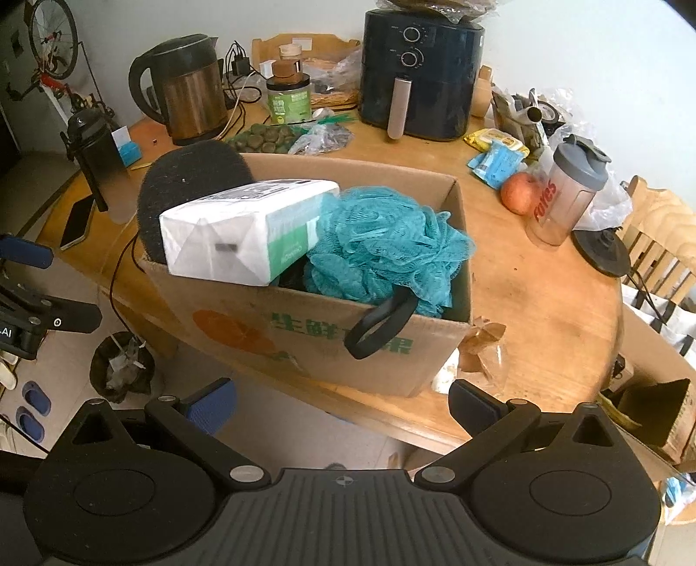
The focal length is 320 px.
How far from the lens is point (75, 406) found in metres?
1.026

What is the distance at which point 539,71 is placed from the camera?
0.630 meters

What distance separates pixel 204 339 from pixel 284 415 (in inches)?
32.07

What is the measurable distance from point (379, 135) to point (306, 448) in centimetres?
94.7

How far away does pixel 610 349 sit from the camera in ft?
1.237

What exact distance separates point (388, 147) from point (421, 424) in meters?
0.544

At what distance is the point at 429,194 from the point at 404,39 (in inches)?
16.37

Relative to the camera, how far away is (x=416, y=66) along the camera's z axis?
0.500 m

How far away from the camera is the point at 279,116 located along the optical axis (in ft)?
2.104

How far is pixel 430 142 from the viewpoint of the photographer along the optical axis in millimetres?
645

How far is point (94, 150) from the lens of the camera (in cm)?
37.2

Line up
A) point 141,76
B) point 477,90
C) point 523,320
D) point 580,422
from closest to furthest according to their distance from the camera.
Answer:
1. point 580,422
2. point 523,320
3. point 141,76
4. point 477,90

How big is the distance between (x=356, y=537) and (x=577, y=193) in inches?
19.94

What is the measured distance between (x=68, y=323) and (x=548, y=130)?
828 mm

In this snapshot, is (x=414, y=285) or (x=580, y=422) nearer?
(x=580, y=422)

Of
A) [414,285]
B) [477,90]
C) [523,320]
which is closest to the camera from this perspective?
[414,285]

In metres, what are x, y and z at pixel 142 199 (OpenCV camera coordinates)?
(-0.164, -0.085, 0.220)

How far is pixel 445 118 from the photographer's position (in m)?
0.592

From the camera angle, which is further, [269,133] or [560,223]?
[269,133]

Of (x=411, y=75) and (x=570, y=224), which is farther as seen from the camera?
(x=411, y=75)

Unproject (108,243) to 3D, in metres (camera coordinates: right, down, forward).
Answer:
(-0.435, -0.110, 0.481)

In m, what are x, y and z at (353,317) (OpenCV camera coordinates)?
(0.007, 0.010, 0.222)

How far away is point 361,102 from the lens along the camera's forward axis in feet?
2.134
